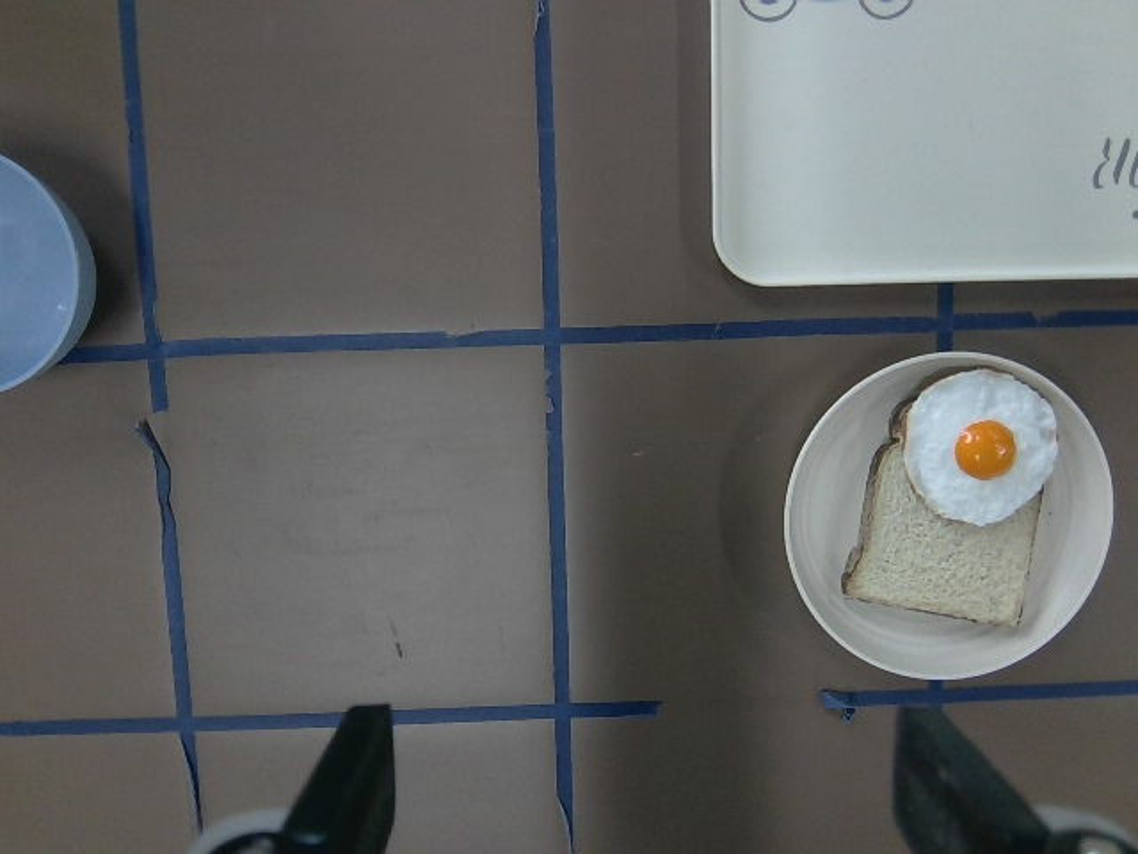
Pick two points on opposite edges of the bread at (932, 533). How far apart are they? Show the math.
Physical size ≈ 10.7 cm
Edge pixels: (862, 515), (1029, 560)
Size in pixels = sqrt((1029 - 862)^2 + (560 - 515)^2) = 173 px
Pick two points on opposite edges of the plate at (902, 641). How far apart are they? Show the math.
Physical size ≈ 20.1 cm
Edge pixels: (948, 353), (948, 678)
Size in pixels = 678 - 353 = 325 px
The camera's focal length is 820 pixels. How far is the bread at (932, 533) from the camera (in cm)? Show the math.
Depth = focal length * physical size / size in pixels = 820 * 10.7 / 173 = 50.7 cm
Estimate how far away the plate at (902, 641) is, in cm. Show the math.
Depth = focal length * physical size / size in pixels = 820 * 20.1 / 325 = 50.7 cm
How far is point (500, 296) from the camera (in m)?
0.503
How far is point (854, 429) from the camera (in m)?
0.509
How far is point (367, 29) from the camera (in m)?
0.486
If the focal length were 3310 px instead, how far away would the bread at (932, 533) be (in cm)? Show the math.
Depth = focal length * physical size / size in pixels = 3310 * 10.7 / 173 = 204.7 cm
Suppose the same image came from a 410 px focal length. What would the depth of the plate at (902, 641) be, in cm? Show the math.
Depth = focal length * physical size / size in pixels = 410 * 20.1 / 325 = 25.4 cm
